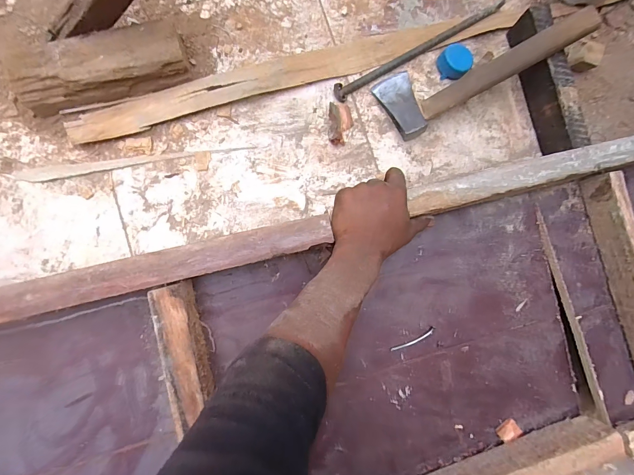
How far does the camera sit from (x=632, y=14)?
0.636 meters

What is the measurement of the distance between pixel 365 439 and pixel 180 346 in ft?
0.894

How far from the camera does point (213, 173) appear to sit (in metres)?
0.513

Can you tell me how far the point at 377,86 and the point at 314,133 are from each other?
136mm

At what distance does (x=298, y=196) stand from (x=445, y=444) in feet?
1.373

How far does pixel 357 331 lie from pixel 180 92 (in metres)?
0.445

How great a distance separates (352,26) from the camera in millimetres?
565

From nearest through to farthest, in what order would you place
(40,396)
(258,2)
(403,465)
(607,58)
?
(40,396) < (403,465) < (258,2) < (607,58)

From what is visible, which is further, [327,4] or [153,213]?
[327,4]

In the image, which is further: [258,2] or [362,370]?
[258,2]

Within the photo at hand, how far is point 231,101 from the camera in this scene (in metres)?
0.527

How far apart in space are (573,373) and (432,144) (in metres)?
0.411

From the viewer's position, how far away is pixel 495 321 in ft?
1.551

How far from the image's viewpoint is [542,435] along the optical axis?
46.0cm

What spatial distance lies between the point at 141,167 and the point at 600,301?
70.1 cm

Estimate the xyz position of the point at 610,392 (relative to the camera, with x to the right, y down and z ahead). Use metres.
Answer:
(0.408, 0.216, 0.453)

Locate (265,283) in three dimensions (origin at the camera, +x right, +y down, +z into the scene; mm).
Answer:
(-69, 62, 443)

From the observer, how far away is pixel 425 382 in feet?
1.506

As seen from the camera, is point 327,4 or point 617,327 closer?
point 617,327

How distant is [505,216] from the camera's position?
48.4 centimetres

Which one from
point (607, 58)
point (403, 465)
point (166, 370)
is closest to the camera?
point (166, 370)

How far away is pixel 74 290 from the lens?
36.3cm

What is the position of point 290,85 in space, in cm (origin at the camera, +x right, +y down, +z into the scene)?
(-4.4, -24.7, 54.1)
